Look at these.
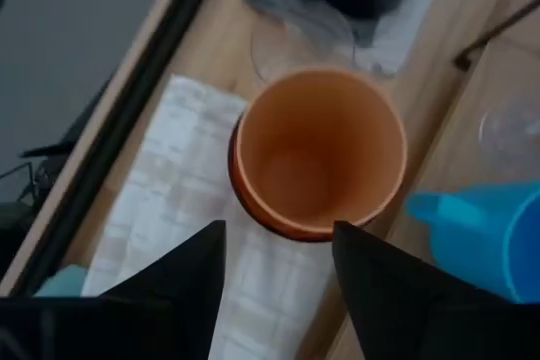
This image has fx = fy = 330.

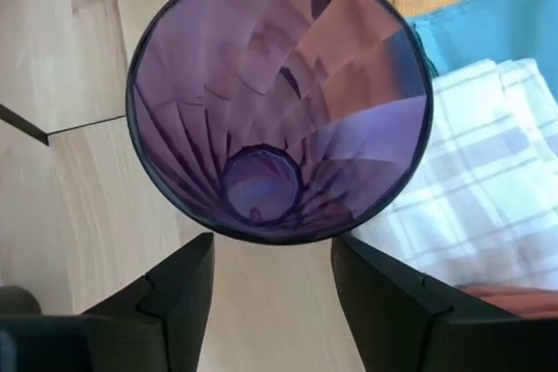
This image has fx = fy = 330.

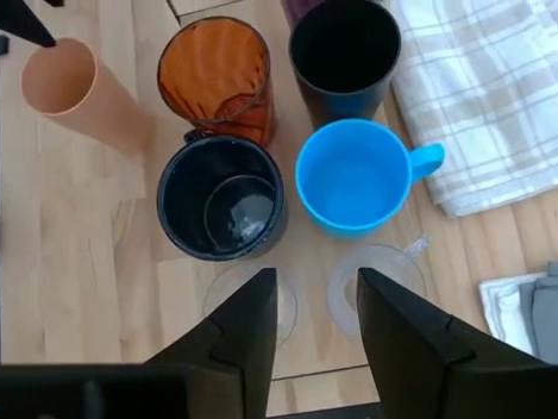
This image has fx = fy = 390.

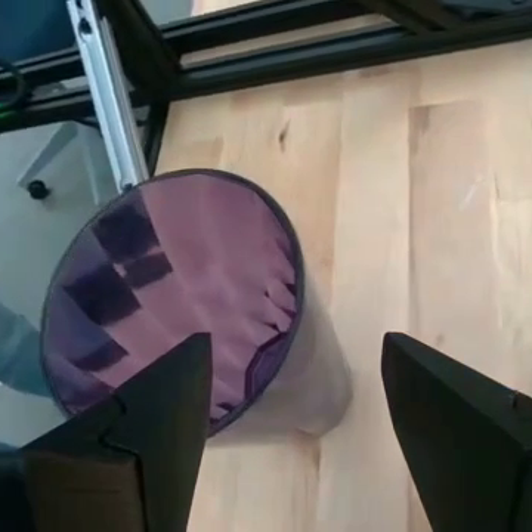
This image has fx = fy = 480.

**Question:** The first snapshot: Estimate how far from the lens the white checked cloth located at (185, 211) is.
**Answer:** Approx. 0.259 m.

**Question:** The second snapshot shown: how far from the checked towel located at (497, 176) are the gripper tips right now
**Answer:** Approx. 0.237 m.

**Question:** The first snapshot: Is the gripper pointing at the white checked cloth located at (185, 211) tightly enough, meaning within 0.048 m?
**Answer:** No.

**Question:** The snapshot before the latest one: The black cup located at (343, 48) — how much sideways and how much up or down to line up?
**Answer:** Right by 0.035 m, up by 0.075 m.

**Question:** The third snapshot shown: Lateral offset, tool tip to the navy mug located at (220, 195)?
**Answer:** Left by 0.076 m.

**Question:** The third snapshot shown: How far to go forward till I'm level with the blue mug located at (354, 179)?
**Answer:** Approx. 0.263 m.

